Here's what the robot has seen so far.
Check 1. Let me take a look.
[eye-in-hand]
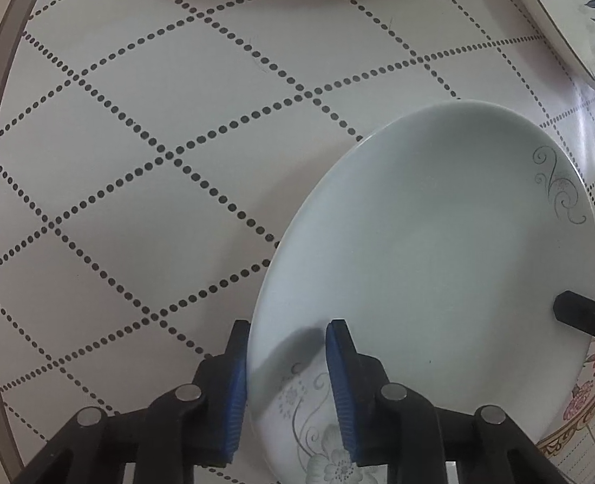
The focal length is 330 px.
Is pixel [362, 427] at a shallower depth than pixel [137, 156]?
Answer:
yes
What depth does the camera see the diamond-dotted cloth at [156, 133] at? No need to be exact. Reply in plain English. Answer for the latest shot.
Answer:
About 11 centimetres.
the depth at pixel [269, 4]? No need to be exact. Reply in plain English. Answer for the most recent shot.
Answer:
About 11 centimetres from the camera.
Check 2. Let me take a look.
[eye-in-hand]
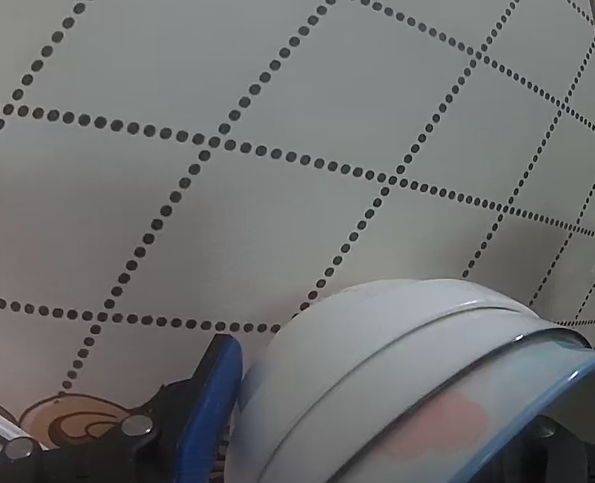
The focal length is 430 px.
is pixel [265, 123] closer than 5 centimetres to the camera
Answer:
no
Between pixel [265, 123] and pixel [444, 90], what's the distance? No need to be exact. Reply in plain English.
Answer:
Somewhere around 7 centimetres.
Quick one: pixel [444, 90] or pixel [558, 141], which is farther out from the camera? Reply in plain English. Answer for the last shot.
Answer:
Pixel [558, 141] is more distant.
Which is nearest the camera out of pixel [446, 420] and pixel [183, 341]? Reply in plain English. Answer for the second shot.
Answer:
It's pixel [446, 420].
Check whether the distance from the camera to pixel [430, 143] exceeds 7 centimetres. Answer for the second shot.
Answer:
yes
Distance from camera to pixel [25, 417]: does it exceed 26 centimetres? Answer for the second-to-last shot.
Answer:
no
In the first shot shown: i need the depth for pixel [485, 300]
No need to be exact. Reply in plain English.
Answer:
14 centimetres or so.
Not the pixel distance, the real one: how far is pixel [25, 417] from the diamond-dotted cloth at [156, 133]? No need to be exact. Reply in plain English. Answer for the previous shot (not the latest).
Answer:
Close to 16 centimetres.
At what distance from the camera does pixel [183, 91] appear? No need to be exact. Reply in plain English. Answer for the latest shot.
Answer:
That's 11 centimetres.
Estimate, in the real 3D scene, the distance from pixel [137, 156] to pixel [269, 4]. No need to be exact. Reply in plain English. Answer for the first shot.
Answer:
Around 8 centimetres, point to point.
